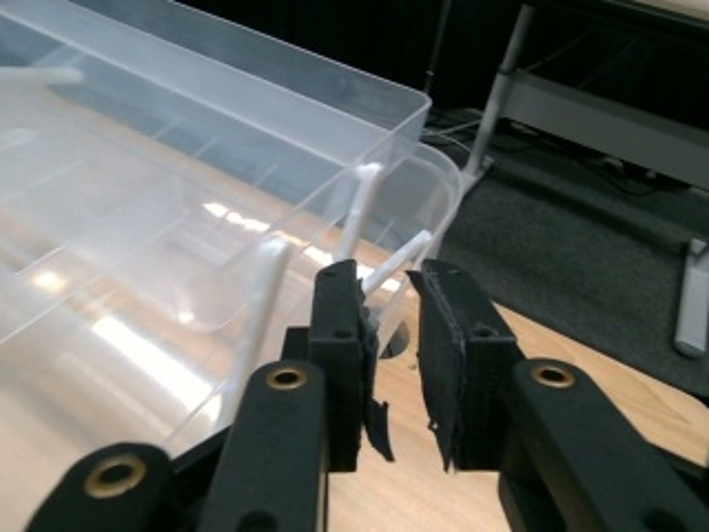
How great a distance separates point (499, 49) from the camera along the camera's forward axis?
1.776m

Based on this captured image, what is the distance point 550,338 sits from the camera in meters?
0.389

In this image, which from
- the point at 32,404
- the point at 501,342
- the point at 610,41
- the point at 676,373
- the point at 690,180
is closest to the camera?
the point at 501,342

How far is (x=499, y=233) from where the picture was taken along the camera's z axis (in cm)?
152.0

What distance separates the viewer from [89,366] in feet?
1.034

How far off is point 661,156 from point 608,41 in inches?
16.49

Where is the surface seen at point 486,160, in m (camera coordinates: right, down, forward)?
(0.469, -0.375, 1.721)

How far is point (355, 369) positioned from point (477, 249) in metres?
1.428

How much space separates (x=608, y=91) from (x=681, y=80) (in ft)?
0.672

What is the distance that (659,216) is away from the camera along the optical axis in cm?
166.8

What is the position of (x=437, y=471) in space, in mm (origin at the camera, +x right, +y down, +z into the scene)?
(52, 128, 301)

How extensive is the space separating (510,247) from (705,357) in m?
0.575

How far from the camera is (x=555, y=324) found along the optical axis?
4.213 ft

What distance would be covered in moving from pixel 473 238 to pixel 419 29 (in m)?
0.922

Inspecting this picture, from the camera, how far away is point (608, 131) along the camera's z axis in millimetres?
1400

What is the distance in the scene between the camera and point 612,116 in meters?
1.366

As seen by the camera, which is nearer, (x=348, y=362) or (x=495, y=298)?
(x=348, y=362)

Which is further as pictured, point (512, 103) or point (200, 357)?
point (512, 103)

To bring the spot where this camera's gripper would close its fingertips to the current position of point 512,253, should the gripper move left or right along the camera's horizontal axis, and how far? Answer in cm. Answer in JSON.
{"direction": "right", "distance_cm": 47.0}

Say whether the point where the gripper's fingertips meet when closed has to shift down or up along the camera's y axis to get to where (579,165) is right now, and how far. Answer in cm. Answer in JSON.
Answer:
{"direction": "up", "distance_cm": 39.3}

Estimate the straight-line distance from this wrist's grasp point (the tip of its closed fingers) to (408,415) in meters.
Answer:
0.235

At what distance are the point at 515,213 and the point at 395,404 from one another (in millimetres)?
1386

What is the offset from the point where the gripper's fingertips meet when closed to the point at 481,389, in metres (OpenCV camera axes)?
(0.013, 0.013, -0.036)

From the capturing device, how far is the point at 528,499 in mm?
69

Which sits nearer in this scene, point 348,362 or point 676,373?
point 348,362

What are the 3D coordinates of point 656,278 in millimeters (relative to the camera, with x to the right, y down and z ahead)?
(907, 37, 1447)

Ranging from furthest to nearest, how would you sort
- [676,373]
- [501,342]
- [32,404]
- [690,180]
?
[690,180], [676,373], [32,404], [501,342]
